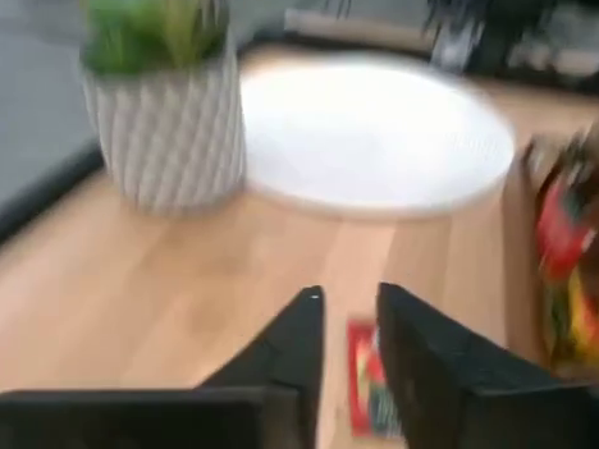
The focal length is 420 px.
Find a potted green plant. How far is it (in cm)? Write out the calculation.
Pixel: (160, 85)
Edge pixels: (87, 103), (238, 89)
Apparent size = sqrt((238 - 87)^2 + (103 - 89)^2) = 152 px
Physical size ≈ 11.6 cm
Depth = focal length * physical size / apparent size = 420 * 11.6 / 152 = 32.1 cm
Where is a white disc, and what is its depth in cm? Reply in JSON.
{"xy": [376, 140], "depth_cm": 48.6}
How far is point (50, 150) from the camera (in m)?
2.104
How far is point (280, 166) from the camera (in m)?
0.439
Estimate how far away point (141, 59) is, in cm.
31.0
